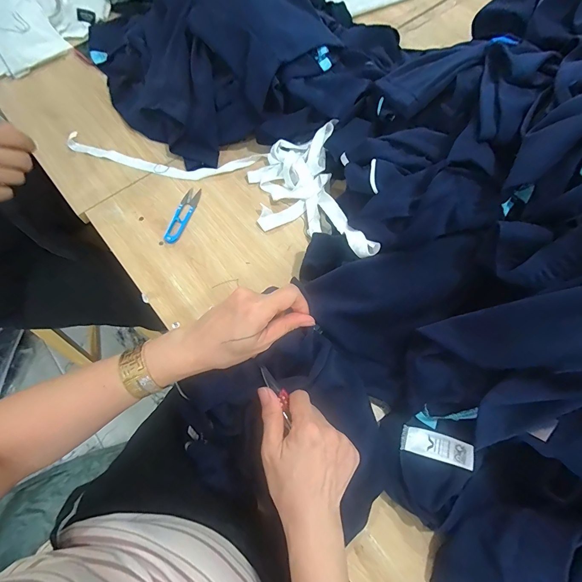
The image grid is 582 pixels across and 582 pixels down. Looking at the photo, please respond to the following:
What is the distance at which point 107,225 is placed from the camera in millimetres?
596

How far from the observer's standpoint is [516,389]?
0.34 meters

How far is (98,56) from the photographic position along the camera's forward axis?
73.6cm

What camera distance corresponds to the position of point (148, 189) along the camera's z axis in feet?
2.03

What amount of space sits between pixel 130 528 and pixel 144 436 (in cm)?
13.6

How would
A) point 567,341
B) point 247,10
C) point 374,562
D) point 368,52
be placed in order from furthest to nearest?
point 368,52
point 247,10
point 374,562
point 567,341

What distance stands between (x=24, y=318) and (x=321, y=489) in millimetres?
619

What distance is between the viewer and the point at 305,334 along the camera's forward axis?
43.8cm

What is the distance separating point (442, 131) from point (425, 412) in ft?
1.18

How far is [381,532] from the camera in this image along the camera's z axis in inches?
15.81

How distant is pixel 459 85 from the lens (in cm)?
42.2

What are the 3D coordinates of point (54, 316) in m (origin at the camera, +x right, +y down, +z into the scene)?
(-0.451, 0.049, 0.638)

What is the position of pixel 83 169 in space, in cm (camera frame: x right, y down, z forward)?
(-40.0, -23.5, 64.5)

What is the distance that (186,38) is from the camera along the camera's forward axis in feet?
1.91

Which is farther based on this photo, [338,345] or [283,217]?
[283,217]

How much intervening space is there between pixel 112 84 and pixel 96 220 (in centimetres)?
32.8

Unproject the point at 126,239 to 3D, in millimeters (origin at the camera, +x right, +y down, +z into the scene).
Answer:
(-285, -89, 580)

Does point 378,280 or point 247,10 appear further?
point 247,10

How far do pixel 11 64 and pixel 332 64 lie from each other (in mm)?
696

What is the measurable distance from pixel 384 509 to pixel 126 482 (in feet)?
1.05

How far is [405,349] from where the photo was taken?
16.97 inches

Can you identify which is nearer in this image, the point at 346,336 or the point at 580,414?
the point at 580,414

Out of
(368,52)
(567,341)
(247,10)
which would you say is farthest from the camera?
(368,52)
